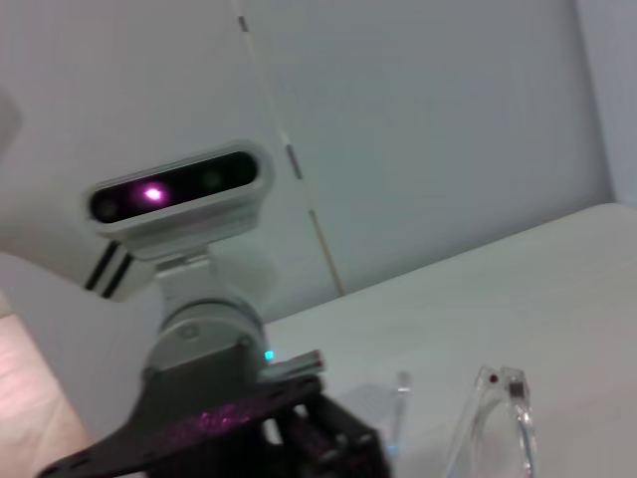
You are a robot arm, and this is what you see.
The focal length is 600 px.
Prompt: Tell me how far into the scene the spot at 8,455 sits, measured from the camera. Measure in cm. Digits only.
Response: 179.5

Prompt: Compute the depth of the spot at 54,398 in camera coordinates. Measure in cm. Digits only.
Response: 202.8

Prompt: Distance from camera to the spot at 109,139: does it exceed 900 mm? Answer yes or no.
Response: no

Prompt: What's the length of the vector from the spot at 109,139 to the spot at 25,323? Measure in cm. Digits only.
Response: 25.1

